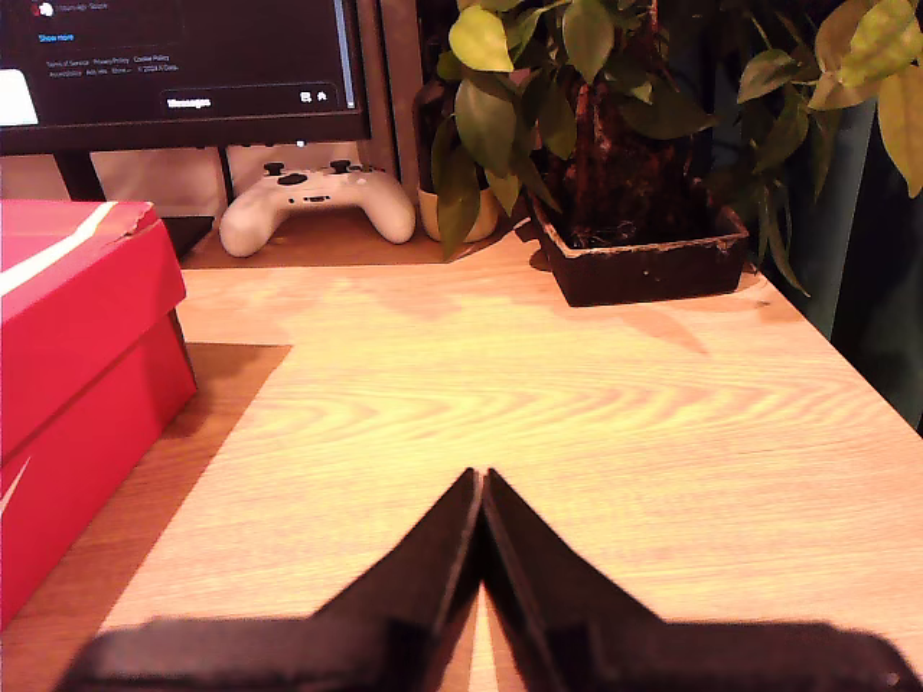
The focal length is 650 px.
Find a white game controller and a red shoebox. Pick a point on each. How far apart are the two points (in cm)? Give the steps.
White game controller: pixel (280, 195), depth ≈ 54.9 cm
Red shoebox: pixel (94, 361), depth ≈ 29.1 cm
Gap in the image plane ≈ 13.3 cm
Depth gap = 54.9 - 29.1 = 25.8 cm
Total distance = √(gap in the image plane² + depth gap²) = √(13.3² + 25.8²) = 29.0 cm
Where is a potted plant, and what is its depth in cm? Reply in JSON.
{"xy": [574, 111], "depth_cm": 43.2}
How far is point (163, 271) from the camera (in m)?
0.333
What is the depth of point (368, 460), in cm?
32.9
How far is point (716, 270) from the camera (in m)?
0.435
